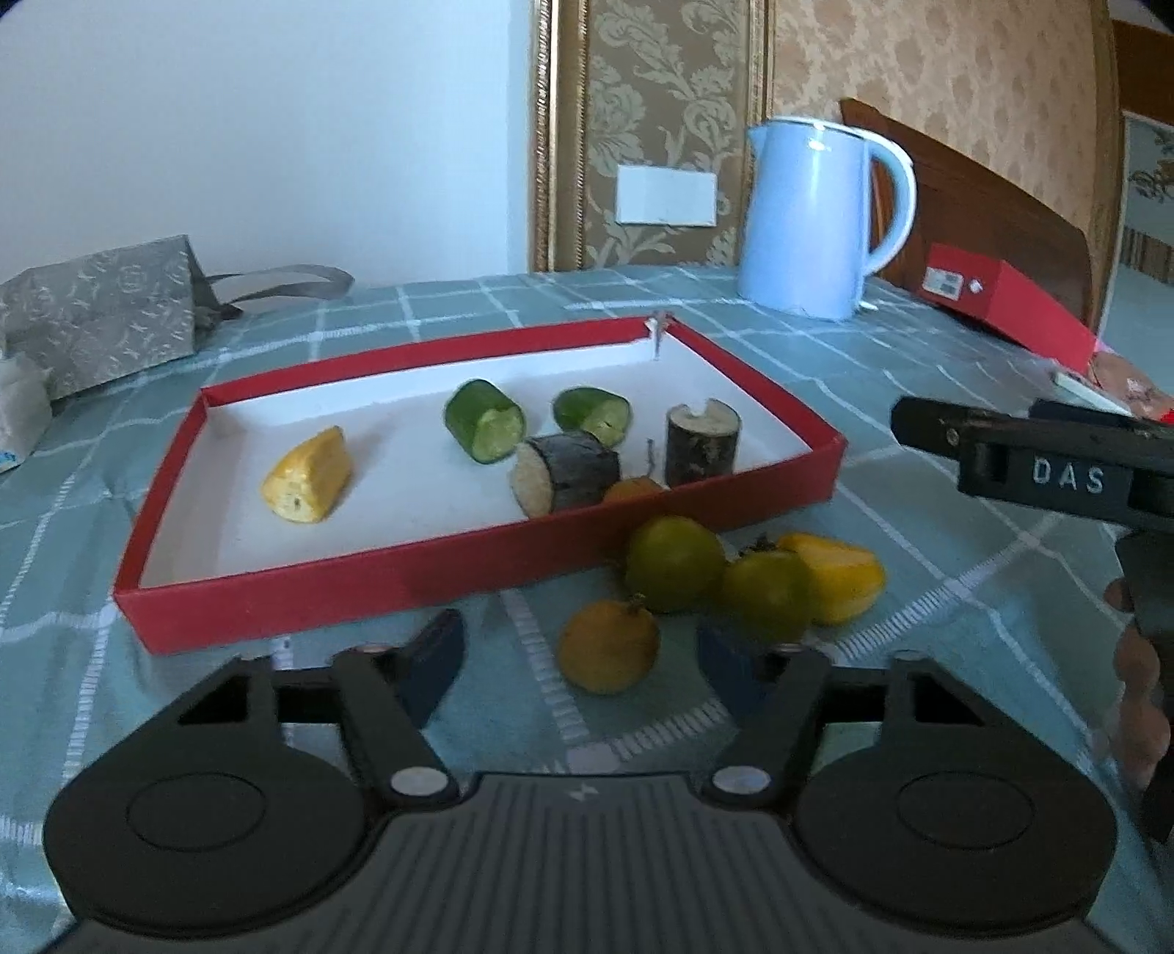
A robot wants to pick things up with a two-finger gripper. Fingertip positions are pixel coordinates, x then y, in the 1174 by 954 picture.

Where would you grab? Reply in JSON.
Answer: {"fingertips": [[238, 539], [381, 446]]}

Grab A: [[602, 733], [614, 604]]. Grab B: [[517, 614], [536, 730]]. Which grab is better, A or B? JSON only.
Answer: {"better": "A", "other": "misses"}

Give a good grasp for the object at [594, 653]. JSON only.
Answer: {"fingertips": [[539, 682], [669, 639]]}

